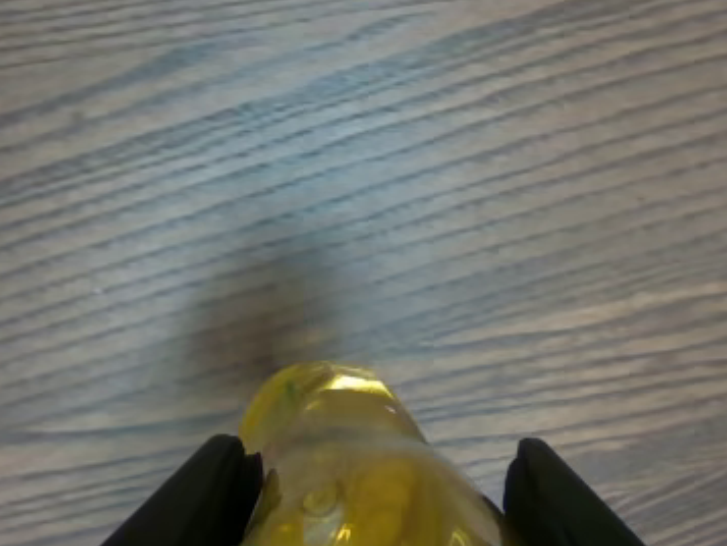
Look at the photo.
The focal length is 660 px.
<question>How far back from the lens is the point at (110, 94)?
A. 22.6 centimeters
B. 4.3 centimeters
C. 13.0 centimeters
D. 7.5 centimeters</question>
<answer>A</answer>
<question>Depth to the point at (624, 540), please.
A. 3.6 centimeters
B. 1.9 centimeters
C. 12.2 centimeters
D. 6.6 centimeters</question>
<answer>D</answer>
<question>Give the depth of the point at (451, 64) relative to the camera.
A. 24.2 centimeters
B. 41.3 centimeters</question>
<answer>A</answer>
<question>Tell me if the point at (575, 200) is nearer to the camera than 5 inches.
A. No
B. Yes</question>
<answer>A</answer>
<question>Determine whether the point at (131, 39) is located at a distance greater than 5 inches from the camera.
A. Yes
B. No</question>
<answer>A</answer>
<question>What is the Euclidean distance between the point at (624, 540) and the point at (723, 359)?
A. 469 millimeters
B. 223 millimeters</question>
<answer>B</answer>
